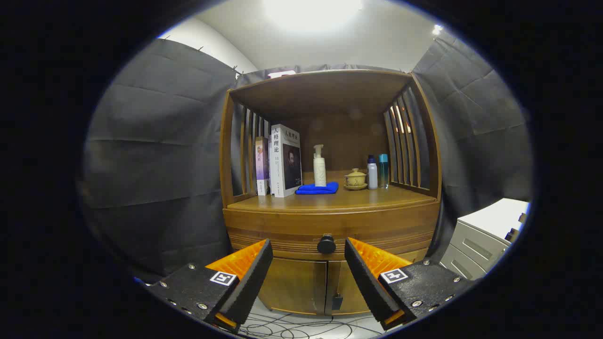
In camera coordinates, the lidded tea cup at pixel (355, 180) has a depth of 493 millimeters.
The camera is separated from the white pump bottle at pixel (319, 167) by 536 millimeters.
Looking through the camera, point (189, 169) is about 720 millimeters away.
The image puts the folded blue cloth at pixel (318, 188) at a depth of 500 millimeters.
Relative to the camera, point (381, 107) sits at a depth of 508 millimeters.
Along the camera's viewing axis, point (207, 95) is 819 millimeters out.
